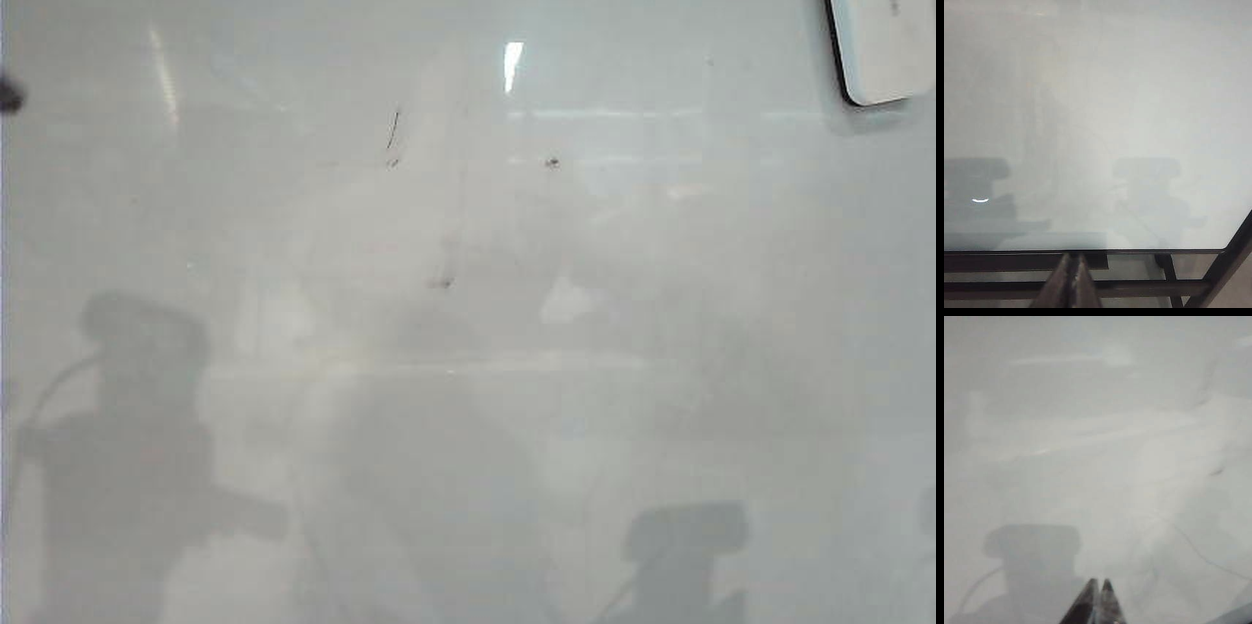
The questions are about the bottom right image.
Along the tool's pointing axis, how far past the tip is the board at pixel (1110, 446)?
approximately 17.5 centimetres
